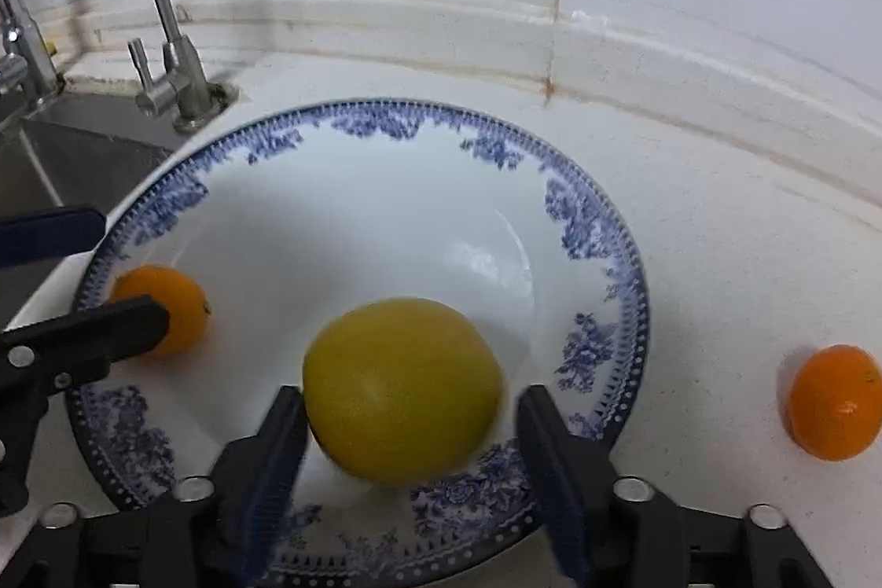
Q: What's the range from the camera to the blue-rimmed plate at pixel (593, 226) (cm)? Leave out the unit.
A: 17.8
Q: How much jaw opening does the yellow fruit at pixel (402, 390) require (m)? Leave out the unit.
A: 0.042
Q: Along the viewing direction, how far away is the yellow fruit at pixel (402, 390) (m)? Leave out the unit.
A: 0.090
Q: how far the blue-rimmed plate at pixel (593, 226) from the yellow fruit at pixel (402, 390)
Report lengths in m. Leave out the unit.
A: 0.121
